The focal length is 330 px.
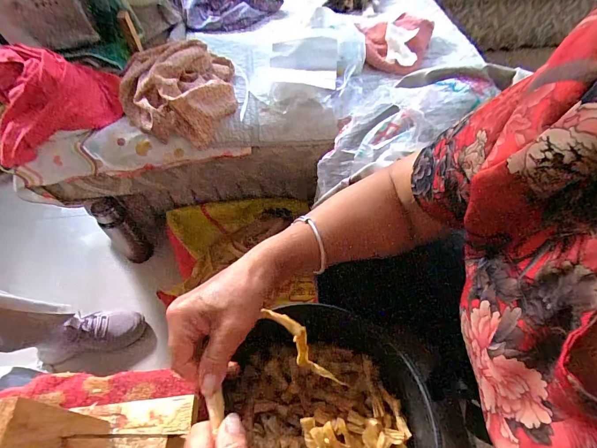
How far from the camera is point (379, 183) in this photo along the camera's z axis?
1.218 ft

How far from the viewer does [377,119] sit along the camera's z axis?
60.0cm

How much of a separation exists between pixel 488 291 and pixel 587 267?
0.09 m

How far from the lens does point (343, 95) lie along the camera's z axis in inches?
26.38

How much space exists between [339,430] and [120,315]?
2.025 ft

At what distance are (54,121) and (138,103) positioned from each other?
168mm

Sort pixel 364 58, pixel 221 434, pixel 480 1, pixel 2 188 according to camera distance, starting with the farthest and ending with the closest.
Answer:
1. pixel 480 1
2. pixel 2 188
3. pixel 364 58
4. pixel 221 434

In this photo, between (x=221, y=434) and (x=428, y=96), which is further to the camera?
(x=428, y=96)

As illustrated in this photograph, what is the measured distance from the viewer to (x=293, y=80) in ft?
2.17

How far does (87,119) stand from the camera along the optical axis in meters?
0.68

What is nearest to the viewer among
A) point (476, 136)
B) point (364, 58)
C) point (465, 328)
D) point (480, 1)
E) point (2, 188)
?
point (476, 136)

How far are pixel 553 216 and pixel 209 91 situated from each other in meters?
0.61

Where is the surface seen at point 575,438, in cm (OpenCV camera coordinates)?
(17.0, 13.2, 20.3)

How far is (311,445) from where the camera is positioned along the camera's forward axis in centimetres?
44.6

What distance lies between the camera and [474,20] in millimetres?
1465

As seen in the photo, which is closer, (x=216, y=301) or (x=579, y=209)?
(x=579, y=209)

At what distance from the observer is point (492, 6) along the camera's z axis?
4.718ft

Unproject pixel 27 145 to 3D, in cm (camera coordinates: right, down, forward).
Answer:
(-52.7, -15.3, 64.5)

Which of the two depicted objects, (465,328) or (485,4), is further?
(485,4)

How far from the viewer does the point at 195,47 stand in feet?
2.27

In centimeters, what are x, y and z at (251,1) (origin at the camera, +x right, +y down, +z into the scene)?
(-13.0, -61.3, 91.2)

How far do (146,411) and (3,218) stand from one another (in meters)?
1.18

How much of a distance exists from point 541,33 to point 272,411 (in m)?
1.97
